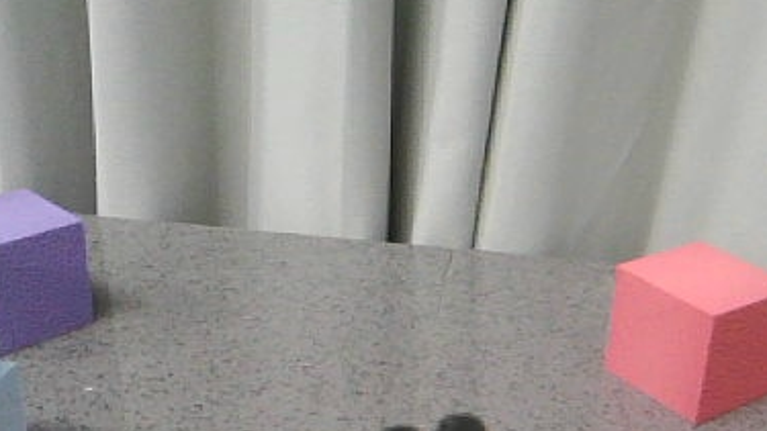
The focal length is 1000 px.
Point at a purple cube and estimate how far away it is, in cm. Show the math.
Location: (33, 242)
Opposite edges: (23, 191), (48, 338)
Size in pixels = √((48 − 23)² + (338 − 191)²) = 149 px
Real size ≈ 8.1 cm
Distance from the camera = focal length × real size / size in pixels = 1000 × 8.1 / 149 = 54.4 cm
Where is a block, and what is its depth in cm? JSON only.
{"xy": [702, 317], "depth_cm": 46.0}
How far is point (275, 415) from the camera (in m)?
0.469
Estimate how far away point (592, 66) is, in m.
0.604
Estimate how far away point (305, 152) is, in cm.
65.3
